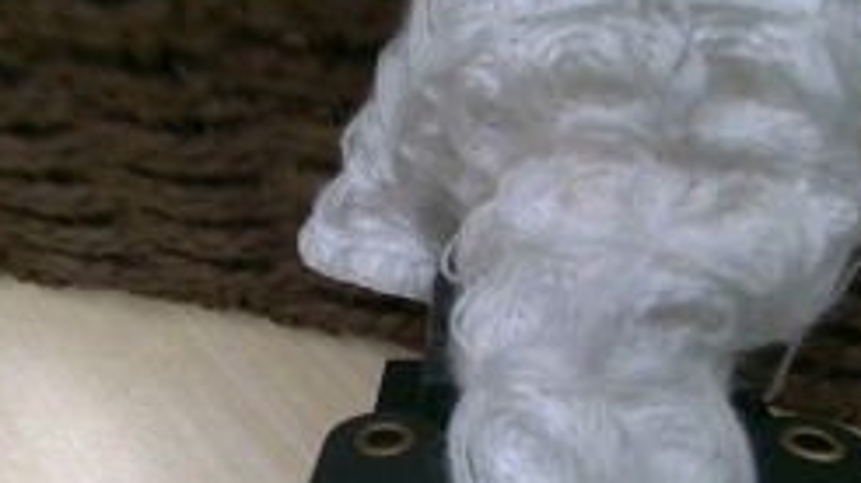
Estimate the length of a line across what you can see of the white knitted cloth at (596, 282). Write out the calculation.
True size ≈ 5.3 cm
Opposite edges: (317, 205), (796, 338)
Size in the image = √((796 − 317)² + (338 − 205)²) = 497 px
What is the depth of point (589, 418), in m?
0.066
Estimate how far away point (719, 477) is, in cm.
6.5
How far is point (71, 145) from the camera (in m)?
0.103
